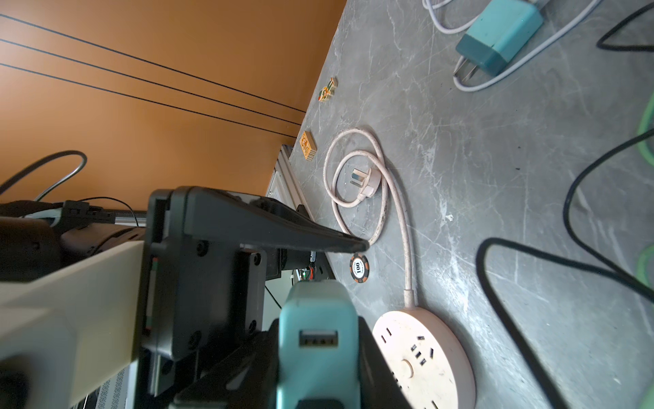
Relative to the camera, is the spot at (274,74) farther off than the spot at (336,55)? Write 1 for yes and 0 for no.
Answer:
1
Which object lies further away from the lens, the spot at (165,294) or the spot at (476,265)?
Answer:
the spot at (476,265)
Tell me the distance between the spot at (274,74) and the spot at (511,314).
Answer:
~56.1 centimeters
Is the spot at (511,314) farther from the camera than the spot at (197,128)? Write 1 for yes and 0 for no.
Answer:
0
At what distance from the camera does the spot at (175,20) appear?
Answer:
~41.9 centimeters
Can you measure the spot at (175,20) to the spot at (197,128)?
Answer:
~19.8 centimeters
